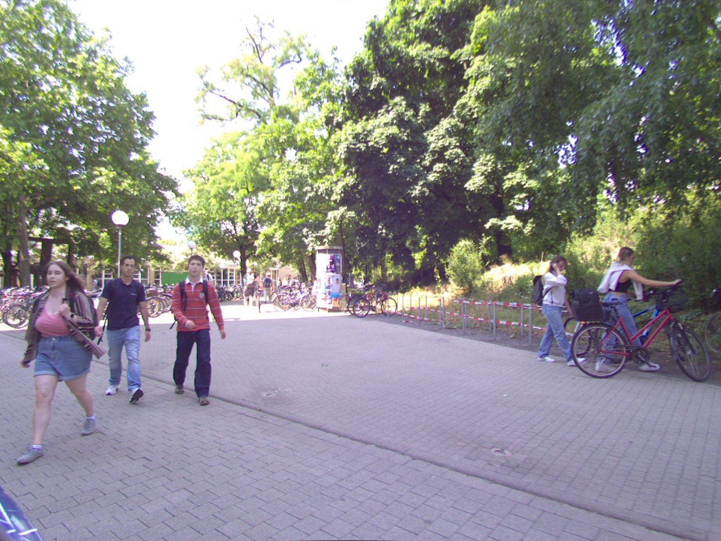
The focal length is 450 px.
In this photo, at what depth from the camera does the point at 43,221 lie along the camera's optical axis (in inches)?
1217

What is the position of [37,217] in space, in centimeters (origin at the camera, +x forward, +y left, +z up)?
(2937, 2155, 344)

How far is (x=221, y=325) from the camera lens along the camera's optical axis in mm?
5742

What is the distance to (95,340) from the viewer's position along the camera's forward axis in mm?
10650

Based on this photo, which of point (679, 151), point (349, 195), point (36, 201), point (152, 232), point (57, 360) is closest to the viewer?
point (679, 151)

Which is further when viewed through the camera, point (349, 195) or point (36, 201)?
point (36, 201)

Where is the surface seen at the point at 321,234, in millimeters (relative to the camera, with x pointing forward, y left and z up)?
(20428, 1804, 1596)

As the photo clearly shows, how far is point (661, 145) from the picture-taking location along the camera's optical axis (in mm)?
6027

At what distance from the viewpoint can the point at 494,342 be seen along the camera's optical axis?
31.0ft

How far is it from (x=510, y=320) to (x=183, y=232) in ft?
124

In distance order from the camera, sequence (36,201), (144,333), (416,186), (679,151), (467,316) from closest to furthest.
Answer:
(144,333), (679,151), (467,316), (416,186), (36,201)

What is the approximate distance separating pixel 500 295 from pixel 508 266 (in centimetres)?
420

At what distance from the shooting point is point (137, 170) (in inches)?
979

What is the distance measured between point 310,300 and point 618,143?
13749 millimetres

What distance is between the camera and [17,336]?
38.5 feet

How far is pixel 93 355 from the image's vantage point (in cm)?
865

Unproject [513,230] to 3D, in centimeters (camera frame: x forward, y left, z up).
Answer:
(1652, -558, 143)

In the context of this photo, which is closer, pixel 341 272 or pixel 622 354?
pixel 622 354

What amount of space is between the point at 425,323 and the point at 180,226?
37639 mm

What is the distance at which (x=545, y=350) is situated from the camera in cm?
826

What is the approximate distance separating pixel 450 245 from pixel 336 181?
5787 mm

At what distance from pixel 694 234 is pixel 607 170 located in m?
3.11

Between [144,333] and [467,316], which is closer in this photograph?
[144,333]
